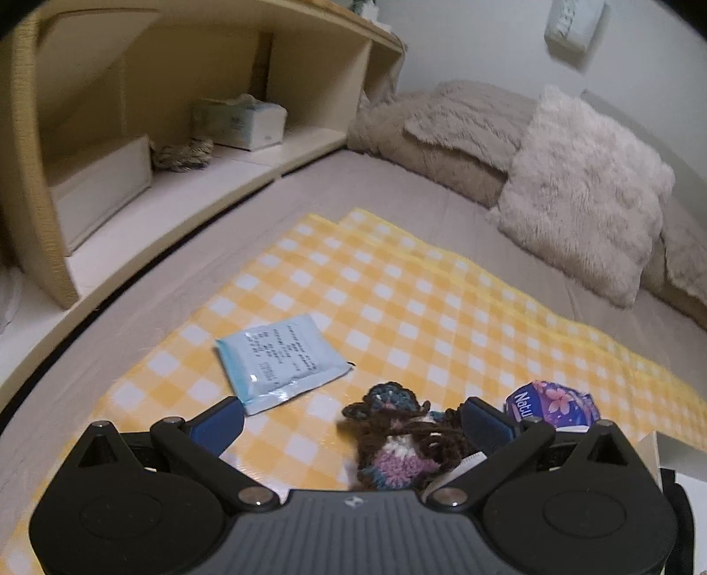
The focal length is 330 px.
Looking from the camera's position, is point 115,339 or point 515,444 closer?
point 515,444

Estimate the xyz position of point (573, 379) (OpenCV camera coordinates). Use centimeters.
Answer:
(27.4, 7.1, 34.1)

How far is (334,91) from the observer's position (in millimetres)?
639

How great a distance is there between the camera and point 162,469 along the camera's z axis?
0.259ft

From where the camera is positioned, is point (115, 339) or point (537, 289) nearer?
point (115, 339)

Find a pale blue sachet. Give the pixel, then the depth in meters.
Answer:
[278,361], 0.248 meters

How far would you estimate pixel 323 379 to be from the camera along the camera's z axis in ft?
0.840

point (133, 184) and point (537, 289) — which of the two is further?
point (537, 289)

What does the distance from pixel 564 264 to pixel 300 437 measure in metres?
0.571

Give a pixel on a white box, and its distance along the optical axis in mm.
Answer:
[102, 189], 269 mm

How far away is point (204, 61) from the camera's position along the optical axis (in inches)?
17.43

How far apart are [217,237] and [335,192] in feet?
0.748

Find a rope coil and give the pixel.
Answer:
(185,155)

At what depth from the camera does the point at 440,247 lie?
0.474m

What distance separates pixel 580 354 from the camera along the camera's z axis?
0.374m

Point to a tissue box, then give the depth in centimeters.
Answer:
[241,119], 47.0 centimeters

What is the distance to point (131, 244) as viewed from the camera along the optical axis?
0.900ft

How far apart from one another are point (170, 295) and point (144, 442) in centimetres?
23.4

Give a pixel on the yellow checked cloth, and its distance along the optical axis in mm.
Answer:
[397, 301], 354 mm

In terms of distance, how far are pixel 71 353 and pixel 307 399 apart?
21.7cm

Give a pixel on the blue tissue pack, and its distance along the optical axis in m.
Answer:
(552,405), 0.239 m

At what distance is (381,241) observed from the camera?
427mm

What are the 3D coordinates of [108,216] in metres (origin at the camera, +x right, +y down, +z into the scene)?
(-0.291, -0.126, 0.297)
